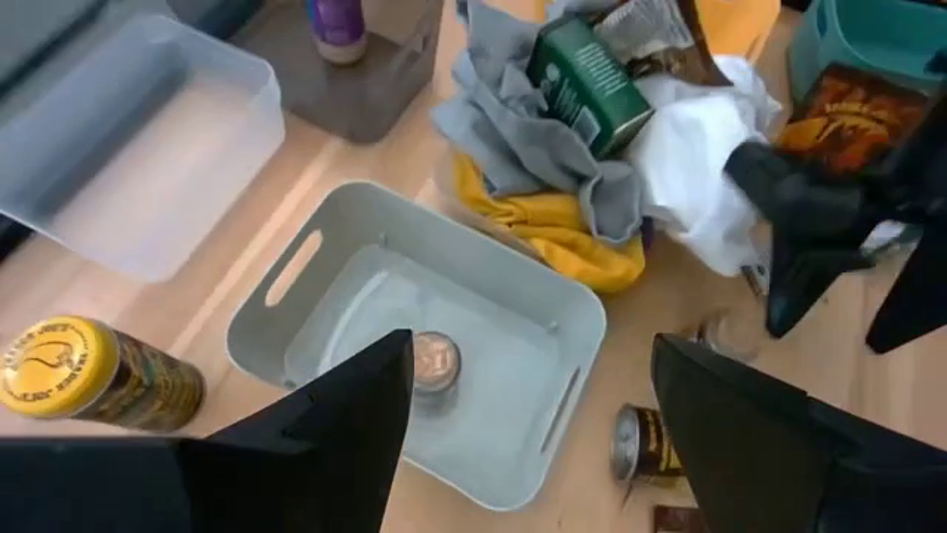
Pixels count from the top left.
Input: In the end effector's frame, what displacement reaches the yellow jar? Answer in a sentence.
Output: The displacement from the fingertips to the yellow jar in the end-effector frame is 195 mm to the left, 73 mm down and 100 mm forward.
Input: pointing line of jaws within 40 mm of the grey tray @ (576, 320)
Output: No
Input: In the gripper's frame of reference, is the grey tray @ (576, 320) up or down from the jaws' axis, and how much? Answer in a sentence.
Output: The TCP, moving up or down in the gripper's own frame to center on the grey tray @ (576, 320), needs to go 86 mm down.
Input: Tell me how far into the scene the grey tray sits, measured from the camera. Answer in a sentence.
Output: The grey tray has a depth from the camera of 322 mm.
